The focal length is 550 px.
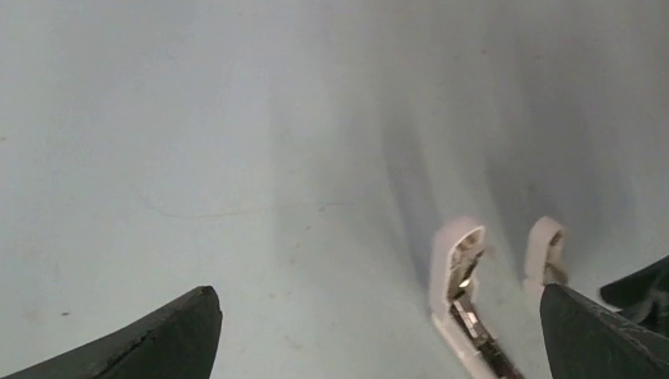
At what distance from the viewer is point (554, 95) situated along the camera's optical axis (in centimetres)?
48.6

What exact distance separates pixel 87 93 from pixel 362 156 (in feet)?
0.689

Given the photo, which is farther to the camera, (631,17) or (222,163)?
(631,17)

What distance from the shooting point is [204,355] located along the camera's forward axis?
0.136 meters

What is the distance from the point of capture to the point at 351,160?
17.26 inches

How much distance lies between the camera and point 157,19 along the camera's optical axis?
0.460 m

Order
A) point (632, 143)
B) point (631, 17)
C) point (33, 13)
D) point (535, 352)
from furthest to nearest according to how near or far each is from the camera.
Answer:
point (631, 17), point (632, 143), point (33, 13), point (535, 352)

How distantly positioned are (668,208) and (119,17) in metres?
0.489

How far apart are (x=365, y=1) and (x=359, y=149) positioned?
14.2 cm

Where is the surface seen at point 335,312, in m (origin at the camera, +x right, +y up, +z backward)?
(0.002, -0.089, -0.396)

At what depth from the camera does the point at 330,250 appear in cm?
41.1

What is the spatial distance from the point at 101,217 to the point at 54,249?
0.036m

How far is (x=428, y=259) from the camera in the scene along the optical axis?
0.417 metres

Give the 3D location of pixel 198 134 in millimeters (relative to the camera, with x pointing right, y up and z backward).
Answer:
(-101, 41, -430)

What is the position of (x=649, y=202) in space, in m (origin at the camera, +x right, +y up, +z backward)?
(0.280, -0.011, -0.461)

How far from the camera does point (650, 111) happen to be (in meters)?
0.494

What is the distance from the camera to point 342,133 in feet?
1.463

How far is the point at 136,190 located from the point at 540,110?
0.340m

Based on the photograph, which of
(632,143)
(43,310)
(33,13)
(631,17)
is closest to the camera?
(43,310)

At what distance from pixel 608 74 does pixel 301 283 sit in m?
0.349

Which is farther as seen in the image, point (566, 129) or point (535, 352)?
point (566, 129)

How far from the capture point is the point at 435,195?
437 millimetres

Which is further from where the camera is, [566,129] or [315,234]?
[566,129]
